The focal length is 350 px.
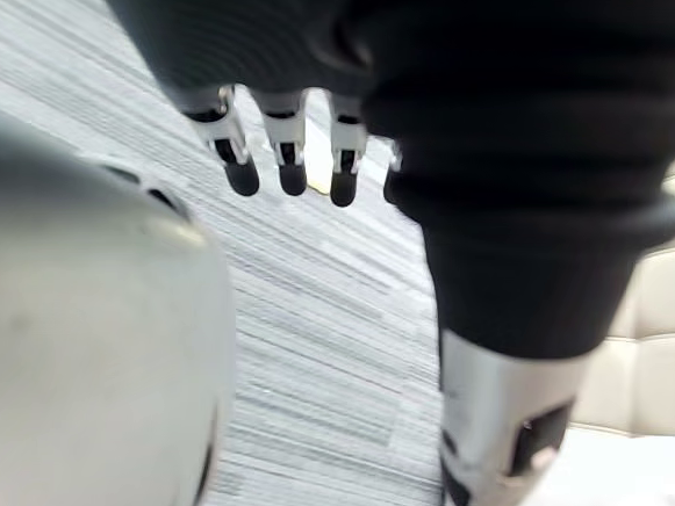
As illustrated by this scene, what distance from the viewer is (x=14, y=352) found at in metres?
0.106

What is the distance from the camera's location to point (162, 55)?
7.1 centimetres

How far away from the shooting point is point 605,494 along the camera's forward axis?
488mm

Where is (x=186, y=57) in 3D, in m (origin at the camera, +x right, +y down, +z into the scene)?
(-0.030, -0.039, 0.071)

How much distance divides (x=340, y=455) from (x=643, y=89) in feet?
1.937

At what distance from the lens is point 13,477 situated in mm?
99

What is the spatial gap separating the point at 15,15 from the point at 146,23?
643 millimetres

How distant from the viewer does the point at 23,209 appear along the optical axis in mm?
133

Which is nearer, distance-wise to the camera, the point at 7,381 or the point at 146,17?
the point at 146,17

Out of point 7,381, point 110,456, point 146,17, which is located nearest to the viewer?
point 146,17

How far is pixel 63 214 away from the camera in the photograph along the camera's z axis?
0.150 meters

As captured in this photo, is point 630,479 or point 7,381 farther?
point 630,479

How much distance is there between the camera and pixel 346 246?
621 mm

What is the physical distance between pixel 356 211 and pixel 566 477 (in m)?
0.541

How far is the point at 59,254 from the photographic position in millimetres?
134

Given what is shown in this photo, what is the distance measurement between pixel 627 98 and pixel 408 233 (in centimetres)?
65.5

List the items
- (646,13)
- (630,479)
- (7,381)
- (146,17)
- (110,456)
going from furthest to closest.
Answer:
(630,479) → (110,456) → (7,381) → (146,17) → (646,13)

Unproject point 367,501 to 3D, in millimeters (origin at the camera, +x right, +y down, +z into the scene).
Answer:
(46, 385, 531)

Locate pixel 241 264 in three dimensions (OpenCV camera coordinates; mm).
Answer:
(-147, 17, 533)

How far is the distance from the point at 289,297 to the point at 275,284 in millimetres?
30

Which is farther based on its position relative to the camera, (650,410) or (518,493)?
(650,410)

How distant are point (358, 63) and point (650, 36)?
0.129 ft

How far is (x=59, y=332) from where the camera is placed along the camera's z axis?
0.410 ft
